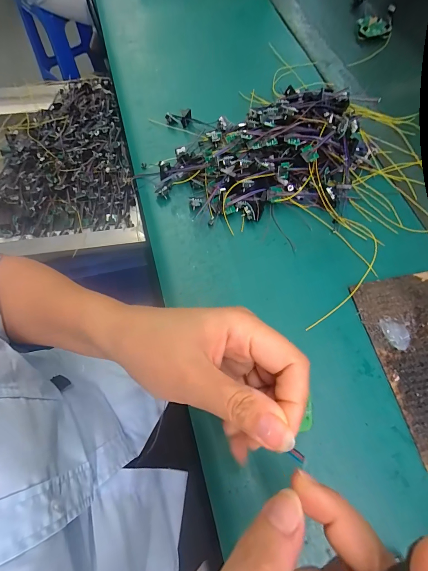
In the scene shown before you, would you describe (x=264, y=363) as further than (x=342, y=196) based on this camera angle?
No

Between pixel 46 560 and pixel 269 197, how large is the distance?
35.9cm

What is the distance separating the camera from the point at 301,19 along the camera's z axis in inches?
19.68

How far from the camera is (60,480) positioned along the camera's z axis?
0.218 m

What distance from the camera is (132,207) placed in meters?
0.513

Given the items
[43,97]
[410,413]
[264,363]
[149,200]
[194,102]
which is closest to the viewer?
[264,363]

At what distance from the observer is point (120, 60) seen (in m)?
0.481

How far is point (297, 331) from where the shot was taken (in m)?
0.289

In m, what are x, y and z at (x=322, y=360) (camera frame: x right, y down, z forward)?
(0.103, 0.071, 0.276)

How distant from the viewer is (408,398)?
0.261 metres

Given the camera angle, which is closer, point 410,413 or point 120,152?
point 410,413

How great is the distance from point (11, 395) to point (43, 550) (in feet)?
0.329

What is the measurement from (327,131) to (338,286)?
0.175 metres

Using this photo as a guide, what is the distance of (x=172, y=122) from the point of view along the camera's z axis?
1.350 ft

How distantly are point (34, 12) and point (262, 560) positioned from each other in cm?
162.0

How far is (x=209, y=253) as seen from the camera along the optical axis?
331 mm

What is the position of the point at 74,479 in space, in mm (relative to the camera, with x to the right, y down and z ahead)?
(-113, 156, 234)

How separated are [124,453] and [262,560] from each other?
25.0 cm

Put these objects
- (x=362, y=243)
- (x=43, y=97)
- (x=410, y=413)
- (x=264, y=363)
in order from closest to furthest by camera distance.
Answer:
(x=264, y=363), (x=410, y=413), (x=362, y=243), (x=43, y=97)

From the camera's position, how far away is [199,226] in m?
0.344

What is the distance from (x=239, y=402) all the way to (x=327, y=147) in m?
0.306

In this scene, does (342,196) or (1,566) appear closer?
(1,566)

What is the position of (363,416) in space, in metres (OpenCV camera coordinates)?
(0.131, 0.115, 0.255)
